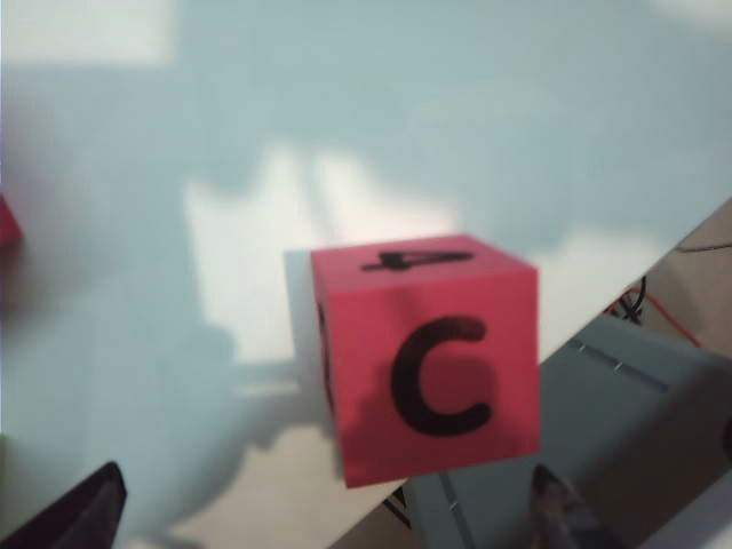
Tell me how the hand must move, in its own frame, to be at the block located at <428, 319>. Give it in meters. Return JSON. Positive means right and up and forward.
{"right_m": 0.021, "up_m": 0.012, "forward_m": 0.036}
